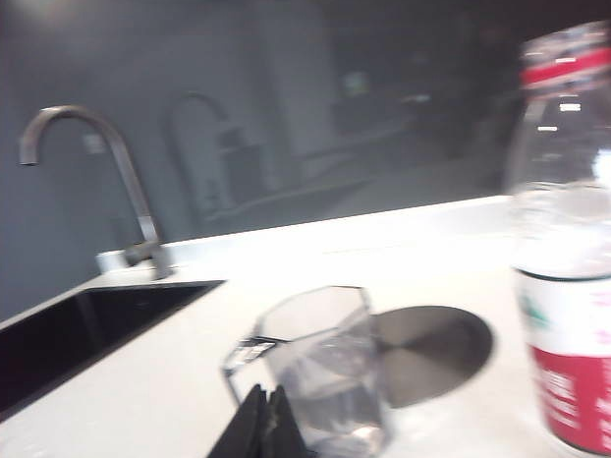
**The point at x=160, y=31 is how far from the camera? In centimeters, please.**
The depth is 86.0 centimeters.

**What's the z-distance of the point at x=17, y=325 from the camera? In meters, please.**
0.945 meters or so.

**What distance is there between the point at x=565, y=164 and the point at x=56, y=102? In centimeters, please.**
About 123.3 centimeters.

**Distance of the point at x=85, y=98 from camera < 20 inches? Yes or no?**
No

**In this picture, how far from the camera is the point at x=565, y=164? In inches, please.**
Depth: 7.3 inches.

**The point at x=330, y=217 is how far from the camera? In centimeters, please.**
About 79.3 centimeters from the camera.

